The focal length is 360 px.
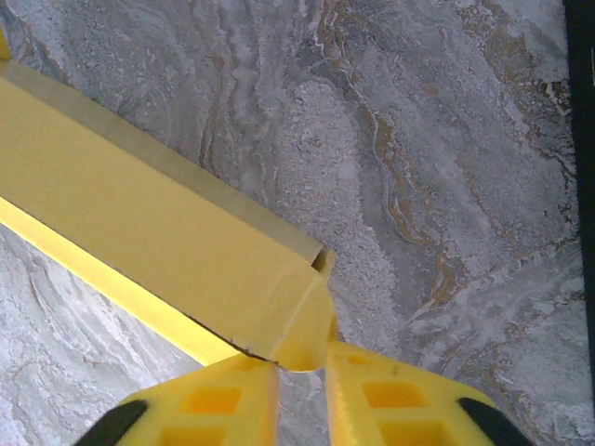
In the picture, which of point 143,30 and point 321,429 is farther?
point 143,30

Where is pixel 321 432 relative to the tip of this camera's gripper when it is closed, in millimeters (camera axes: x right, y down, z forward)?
(13, 96, 134)

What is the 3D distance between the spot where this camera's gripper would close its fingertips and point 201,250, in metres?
0.041

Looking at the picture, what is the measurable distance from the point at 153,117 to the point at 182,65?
0.133 feet

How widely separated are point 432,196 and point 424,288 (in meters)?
0.058

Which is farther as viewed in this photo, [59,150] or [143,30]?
[143,30]

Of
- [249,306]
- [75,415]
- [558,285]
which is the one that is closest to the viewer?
[249,306]

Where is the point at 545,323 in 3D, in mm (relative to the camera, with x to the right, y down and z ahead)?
(150, 61, 219)

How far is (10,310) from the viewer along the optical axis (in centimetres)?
24.7

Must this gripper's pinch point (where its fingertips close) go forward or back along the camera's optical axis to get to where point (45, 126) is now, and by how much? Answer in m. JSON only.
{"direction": "forward", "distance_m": 0.035}

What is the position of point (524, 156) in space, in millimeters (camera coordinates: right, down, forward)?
(141, -42, 225)

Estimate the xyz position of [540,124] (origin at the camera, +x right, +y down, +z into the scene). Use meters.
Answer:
(0.152, -0.062, 0.225)

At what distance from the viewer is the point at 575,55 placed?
0.220 m

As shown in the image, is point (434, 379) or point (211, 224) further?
point (211, 224)

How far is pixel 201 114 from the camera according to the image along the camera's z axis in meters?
0.243

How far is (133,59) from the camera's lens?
0.248 meters

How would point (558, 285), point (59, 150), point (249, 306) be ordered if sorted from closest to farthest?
point (249, 306) < point (59, 150) < point (558, 285)

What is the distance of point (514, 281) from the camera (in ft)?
0.728

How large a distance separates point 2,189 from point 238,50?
0.569 ft

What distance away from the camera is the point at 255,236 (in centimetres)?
10.6

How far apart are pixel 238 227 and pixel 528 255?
19.7 cm

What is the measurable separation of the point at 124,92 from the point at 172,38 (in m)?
0.050

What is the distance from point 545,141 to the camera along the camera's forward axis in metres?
0.224

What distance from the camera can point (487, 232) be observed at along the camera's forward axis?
22.5cm

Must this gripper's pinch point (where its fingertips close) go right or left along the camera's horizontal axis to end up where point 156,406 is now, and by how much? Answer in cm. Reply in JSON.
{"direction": "left", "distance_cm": 2.6}

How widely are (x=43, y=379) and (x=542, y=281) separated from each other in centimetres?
33.1

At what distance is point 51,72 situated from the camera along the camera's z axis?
25.3 cm
